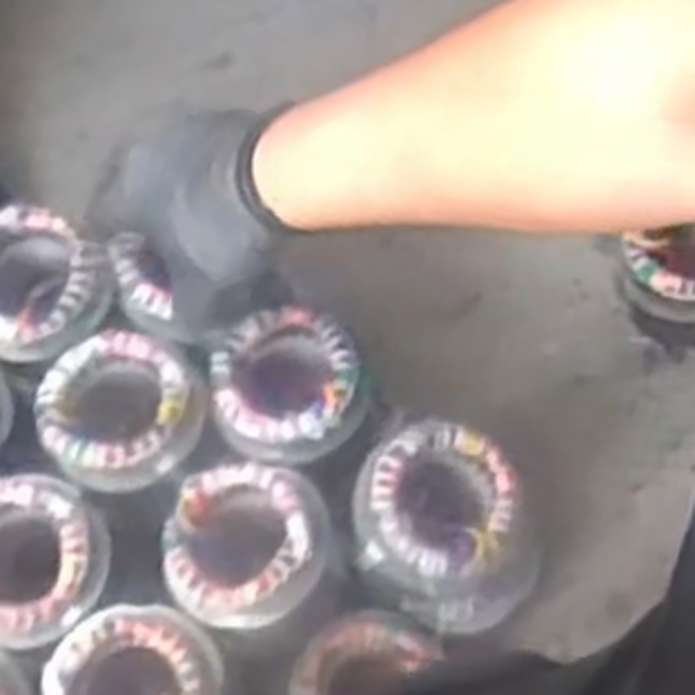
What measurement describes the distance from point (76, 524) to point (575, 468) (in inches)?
11.38

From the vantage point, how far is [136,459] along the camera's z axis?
75.0cm

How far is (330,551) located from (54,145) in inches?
15.60

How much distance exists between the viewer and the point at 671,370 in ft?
2.886

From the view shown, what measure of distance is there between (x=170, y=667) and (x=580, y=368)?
1.035 ft

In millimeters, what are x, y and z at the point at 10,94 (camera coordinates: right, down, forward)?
(-227, -171, 1003)

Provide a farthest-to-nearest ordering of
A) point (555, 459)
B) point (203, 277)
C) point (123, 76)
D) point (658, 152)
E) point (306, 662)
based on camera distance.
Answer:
point (123, 76)
point (555, 459)
point (306, 662)
point (203, 277)
point (658, 152)

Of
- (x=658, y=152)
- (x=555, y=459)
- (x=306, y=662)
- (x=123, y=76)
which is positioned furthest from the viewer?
(x=123, y=76)

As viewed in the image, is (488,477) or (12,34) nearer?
(488,477)

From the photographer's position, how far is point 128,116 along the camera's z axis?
3.255 feet

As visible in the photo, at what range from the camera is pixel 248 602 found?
0.717m

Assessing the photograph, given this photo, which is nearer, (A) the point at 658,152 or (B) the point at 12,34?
(A) the point at 658,152

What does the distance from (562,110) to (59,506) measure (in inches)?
14.33

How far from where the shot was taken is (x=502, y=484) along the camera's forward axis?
0.720m

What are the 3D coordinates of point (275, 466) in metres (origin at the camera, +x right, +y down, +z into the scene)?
(-0.037, 0.061, 0.753)

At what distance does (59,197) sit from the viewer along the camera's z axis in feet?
3.226

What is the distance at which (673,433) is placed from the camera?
86.0 centimetres

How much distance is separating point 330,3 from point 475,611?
0.444 metres

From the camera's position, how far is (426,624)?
78.2 centimetres

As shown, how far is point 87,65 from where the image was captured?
38.71 inches

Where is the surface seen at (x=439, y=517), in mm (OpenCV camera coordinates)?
(48, 88, 751)

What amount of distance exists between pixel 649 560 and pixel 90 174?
446 mm

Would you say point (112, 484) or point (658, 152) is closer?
point (658, 152)
